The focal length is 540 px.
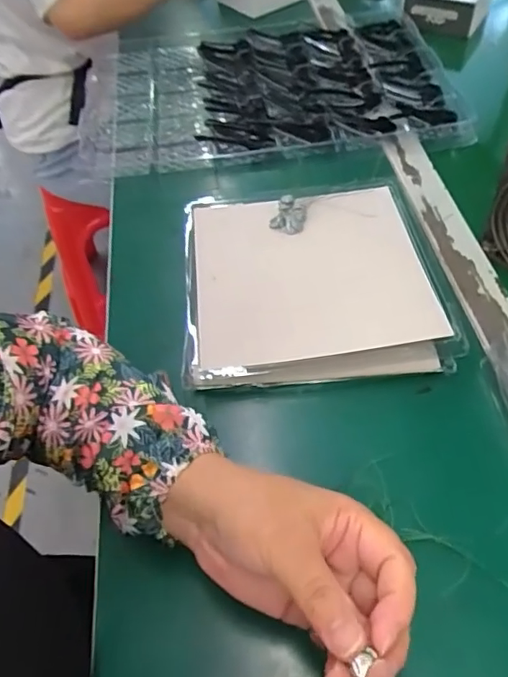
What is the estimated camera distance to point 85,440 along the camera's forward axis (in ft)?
1.062

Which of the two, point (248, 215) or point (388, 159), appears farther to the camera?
point (388, 159)

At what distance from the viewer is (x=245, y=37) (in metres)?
0.769

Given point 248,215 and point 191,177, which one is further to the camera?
point 191,177

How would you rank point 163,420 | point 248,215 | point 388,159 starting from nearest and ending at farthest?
point 163,420 → point 248,215 → point 388,159

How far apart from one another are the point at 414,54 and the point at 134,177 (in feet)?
1.373

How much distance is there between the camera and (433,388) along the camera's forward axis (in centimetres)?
40.2

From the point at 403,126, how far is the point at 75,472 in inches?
19.63

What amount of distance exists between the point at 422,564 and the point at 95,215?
110.3 cm

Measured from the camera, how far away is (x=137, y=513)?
29.0 cm

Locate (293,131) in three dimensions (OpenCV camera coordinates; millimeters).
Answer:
(45, -236, 609)

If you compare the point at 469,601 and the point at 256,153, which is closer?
the point at 469,601

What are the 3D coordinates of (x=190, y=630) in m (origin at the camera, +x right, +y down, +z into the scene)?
(-0.038, 0.176, 0.322)

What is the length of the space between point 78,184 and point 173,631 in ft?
2.977

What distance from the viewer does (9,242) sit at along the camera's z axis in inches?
82.15

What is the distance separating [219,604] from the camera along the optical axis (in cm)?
33.0

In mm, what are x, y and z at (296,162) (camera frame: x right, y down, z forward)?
(47, -196, 592)

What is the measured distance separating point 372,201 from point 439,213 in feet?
0.241

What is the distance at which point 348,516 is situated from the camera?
0.847ft

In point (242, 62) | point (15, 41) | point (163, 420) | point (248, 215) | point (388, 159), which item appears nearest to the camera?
point (163, 420)

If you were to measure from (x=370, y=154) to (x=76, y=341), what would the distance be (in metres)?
0.384

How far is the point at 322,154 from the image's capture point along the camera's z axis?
590 millimetres

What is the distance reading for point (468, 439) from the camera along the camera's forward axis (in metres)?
0.373
